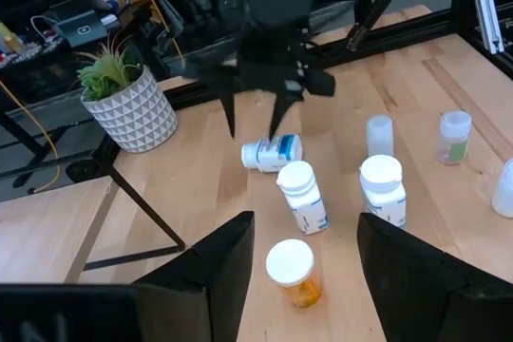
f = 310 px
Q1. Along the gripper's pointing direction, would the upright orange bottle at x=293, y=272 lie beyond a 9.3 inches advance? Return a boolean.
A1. false

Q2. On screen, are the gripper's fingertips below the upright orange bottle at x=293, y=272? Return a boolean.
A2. false

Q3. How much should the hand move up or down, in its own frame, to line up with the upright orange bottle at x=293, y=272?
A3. down 4.8 inches

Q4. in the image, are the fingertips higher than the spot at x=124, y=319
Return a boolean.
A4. true

